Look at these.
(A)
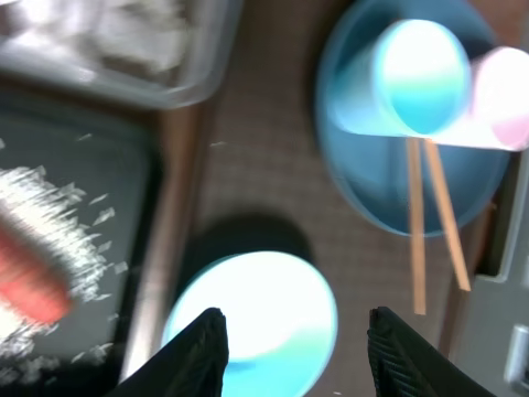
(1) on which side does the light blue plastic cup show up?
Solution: right
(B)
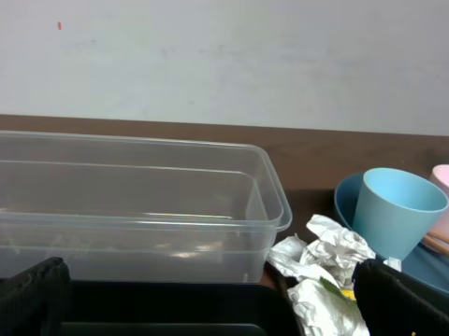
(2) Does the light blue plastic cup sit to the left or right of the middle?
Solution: right
